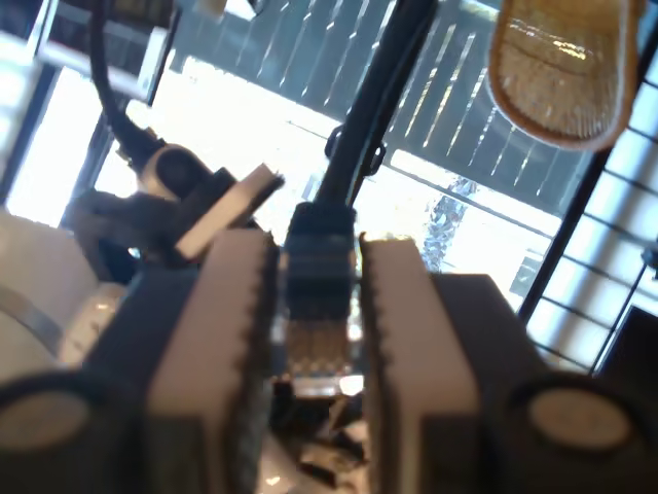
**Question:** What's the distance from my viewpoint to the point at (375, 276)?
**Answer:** 10.4 cm

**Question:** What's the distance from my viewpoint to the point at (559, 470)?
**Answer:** 6.6 cm

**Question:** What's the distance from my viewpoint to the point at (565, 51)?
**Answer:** 213.3 cm

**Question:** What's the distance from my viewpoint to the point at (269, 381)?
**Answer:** 7.8 cm

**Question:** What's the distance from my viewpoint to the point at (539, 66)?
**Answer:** 214.8 cm

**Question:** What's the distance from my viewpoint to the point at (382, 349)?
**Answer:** 8.5 cm

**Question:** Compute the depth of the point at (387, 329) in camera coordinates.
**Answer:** 8.8 cm

